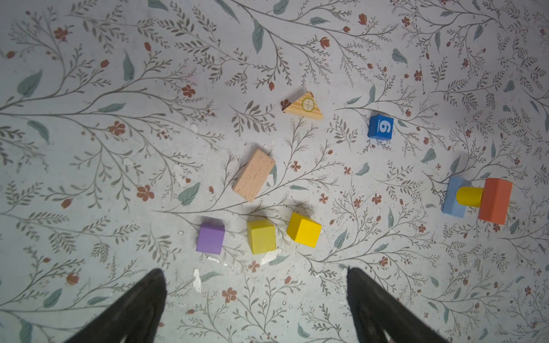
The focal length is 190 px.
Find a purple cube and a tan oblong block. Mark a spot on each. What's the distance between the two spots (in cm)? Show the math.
Purple cube: at (210, 239), depth ≈ 23.5 cm
Tan oblong block: at (254, 174), depth ≈ 24.6 cm
Difference across the image ≈ 9.0 cm
Depth difference = 24.6 − 23.5 = 1.1 cm
Straight-line distance = √(difference across the image² + depth difference²) = √(9.0² + 1.1²) = 9.1 cm
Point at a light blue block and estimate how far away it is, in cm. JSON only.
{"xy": [452, 195], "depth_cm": 32.7}
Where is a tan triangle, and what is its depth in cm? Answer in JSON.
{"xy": [304, 106], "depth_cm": 25.9}
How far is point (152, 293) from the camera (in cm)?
8.2
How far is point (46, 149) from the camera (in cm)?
20.9
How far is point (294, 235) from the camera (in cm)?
25.1
